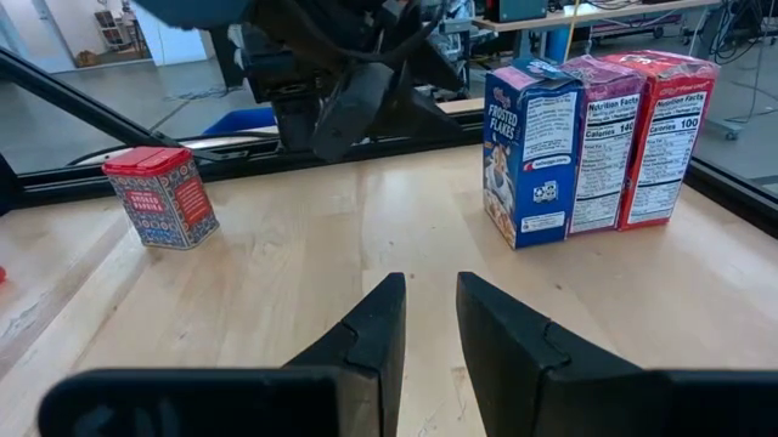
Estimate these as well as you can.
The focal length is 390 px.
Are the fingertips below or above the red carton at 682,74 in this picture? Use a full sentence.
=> The fingertips appear below the red carton at 682,74 in the picture.
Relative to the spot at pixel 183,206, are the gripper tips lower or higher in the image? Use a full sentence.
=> The gripper tips are lower in the image.
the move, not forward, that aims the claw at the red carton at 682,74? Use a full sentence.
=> In the wrist camera view, aligning the jaws with the red carton at 682,74 takes a move of 175 mm to the right and 56 mm up.
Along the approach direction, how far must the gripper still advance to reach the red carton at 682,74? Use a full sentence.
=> In the pointing direction, the distance still to close between the jaws and the red carton at 682,74 is 169 mm.
